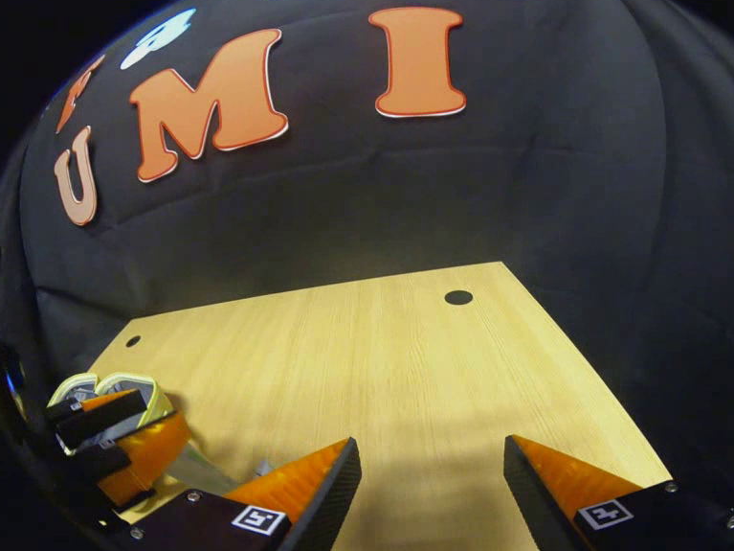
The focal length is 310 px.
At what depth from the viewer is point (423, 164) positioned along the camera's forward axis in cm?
55.6

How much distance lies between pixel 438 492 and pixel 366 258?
0.537m

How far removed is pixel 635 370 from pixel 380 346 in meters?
0.642

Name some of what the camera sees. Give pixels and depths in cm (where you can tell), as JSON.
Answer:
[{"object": "suitcase", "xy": [96, 384]}, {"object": "table", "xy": [383, 357], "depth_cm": 44.5}]

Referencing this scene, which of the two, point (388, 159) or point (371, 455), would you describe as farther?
point (388, 159)

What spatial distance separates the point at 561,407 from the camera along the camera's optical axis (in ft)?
0.936

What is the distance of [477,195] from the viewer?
592mm

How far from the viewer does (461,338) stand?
45.2cm

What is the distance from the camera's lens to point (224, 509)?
2.53 inches

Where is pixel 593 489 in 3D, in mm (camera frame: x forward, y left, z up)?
(61, -77, -85)

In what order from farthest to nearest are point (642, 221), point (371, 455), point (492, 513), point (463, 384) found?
point (642, 221)
point (463, 384)
point (371, 455)
point (492, 513)

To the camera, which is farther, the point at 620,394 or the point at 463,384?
the point at 620,394

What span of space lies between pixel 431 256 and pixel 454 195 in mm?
166

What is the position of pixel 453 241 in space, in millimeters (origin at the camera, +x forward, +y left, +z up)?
(662, -188, 87)

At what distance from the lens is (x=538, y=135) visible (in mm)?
502

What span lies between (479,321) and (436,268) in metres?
0.245

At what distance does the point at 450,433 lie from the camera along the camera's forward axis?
0.295m

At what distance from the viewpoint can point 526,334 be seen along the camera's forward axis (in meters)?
0.428
